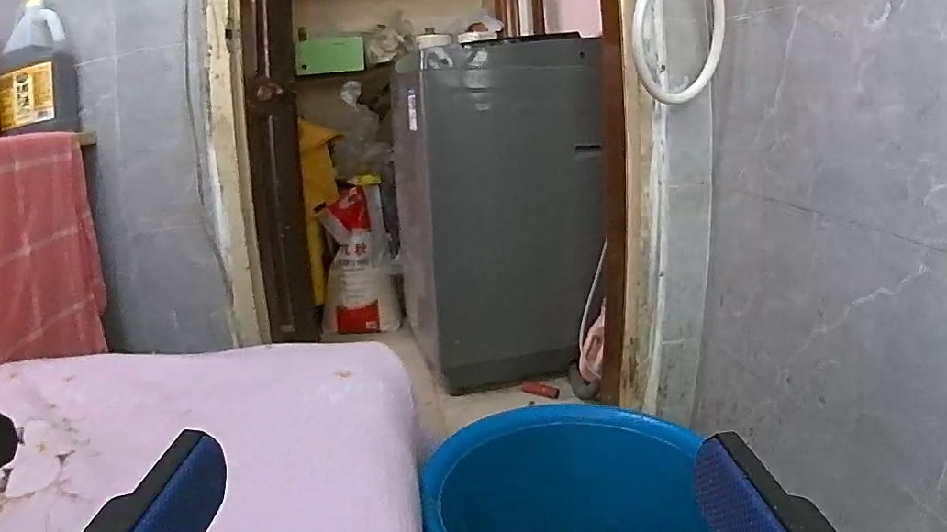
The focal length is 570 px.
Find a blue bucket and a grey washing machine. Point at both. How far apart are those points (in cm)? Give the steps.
Blue bucket: pixel (577, 502), depth: about 53.7 cm
Grey washing machine: pixel (495, 129), depth: about 125.1 cm
Gap in the image plane: about 55.9 cm
Depth gap = 125.1 - 53.7 = 71.4 cm
Straight-line distance = sqrt(gap in the image plane^2 + depth gap^2) = sqrt(55.9^2 + 71.4^2) = 90.7 cm
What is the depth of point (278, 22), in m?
1.530
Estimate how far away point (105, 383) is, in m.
0.429
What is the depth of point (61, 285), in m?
0.647
